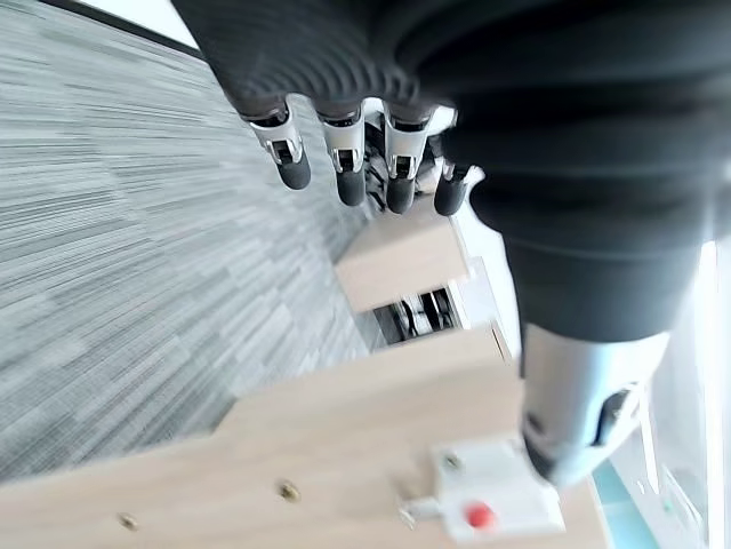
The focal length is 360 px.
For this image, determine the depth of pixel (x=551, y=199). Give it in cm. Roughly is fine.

Approx. 6cm

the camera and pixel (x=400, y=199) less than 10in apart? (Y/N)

Y

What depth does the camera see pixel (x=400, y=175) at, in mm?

Approx. 181mm

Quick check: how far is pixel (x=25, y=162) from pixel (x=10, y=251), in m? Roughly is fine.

Approx. 0.22m

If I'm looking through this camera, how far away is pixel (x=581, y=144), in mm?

Approx. 48mm

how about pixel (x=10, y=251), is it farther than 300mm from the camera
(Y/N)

Y

